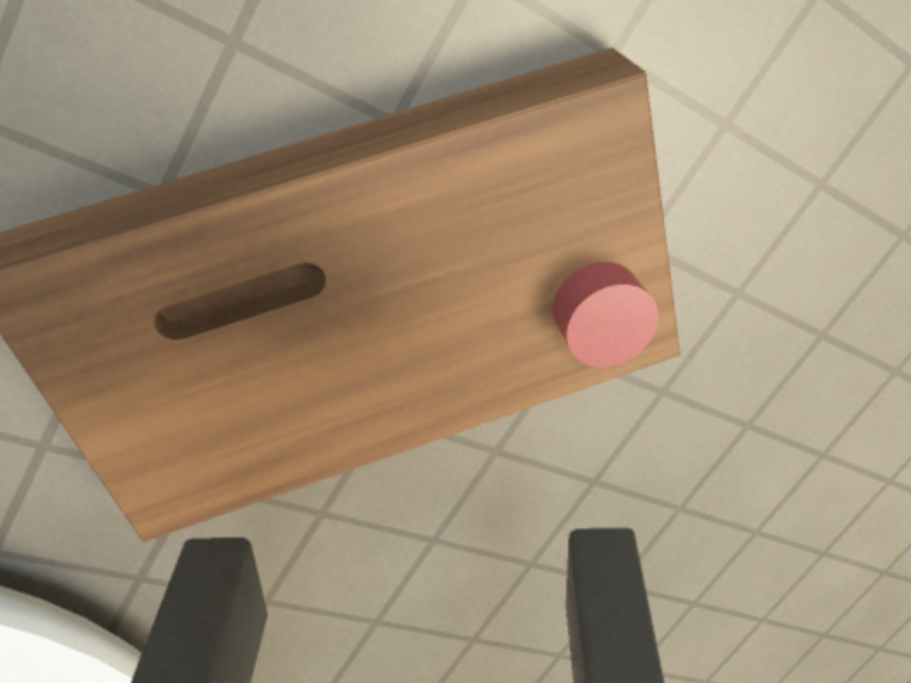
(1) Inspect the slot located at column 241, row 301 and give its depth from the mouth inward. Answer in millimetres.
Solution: 5
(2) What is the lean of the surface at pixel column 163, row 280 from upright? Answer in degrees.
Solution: 90
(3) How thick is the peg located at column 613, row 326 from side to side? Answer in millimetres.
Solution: 16
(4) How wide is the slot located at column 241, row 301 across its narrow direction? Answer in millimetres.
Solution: 6
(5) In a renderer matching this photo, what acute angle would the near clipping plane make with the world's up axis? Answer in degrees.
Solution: 54
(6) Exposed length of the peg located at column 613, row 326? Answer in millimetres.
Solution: 8
